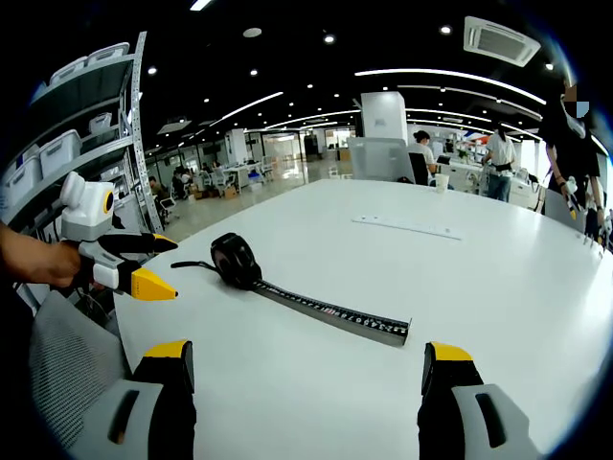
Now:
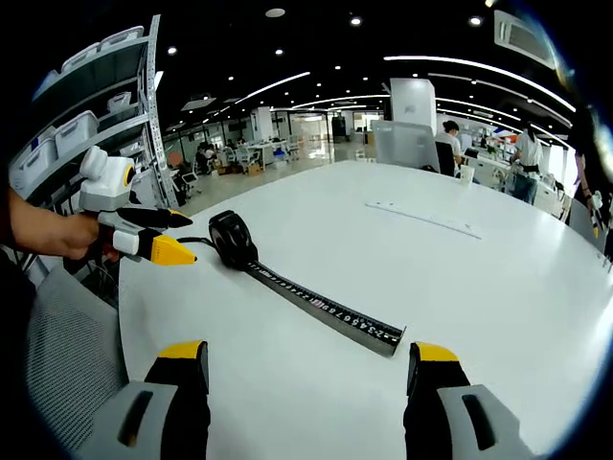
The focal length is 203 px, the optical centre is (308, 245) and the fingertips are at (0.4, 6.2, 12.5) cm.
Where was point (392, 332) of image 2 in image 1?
[400, 326]
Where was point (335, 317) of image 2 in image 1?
[347, 321]
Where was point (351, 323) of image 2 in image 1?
[363, 323]
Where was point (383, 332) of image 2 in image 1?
[392, 326]
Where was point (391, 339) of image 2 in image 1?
[400, 332]
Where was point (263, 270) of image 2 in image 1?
[270, 288]
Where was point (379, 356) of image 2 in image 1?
[390, 348]
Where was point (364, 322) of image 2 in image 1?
[374, 321]
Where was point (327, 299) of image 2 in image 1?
[337, 306]
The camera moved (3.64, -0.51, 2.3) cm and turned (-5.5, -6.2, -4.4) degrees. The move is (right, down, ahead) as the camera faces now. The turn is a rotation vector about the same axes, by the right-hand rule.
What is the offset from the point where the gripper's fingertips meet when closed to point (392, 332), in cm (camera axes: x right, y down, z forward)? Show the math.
Same point in image 1: (400, 326)
Lens distortion: too large to triangulate
Depth by eye ≈ 17.5 cm
Right of the camera ≈ 8.2 cm
Down from the camera ≈ 8.6 cm
Offset = (right, down, depth) - fingertips = (8.2, 8.6, 17.5) - (0.4, 6.2, 12.5) = (7.8, 2.4, 5.0) cm
If I closed now, would that point be between the fingertips? no
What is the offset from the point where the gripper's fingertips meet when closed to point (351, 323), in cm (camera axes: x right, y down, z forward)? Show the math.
Same point in image 1: (363, 323)
Lens distortion: small
Corrected for the turn = (363, 323) rotated by (5.5, 6.2, 4.4) degrees = (380, 308)
Shift in x = 380 - 351 = 29 px
Pixels from centre = 380 - 308 = 72 px
Depth = (focal length × move right - pixels from centre × move ahead) / shift = (203 × 3.64 - 72 × 2.3) / 29 = (738.92 - 165.6) / 29 = 573.32 / 29 = 19.8 cm
Right of the camera ≈ 4.5 cm
Down from the camera ≈ 8.1 cm
Offset = (right, down, depth) - fingertips = (4.5, 8.1, 19.8) - (0.4, 6.2, 12.5) = (4.1, 1.9, 7.3) cm
If I closed now, would that point be between the fingertips? no
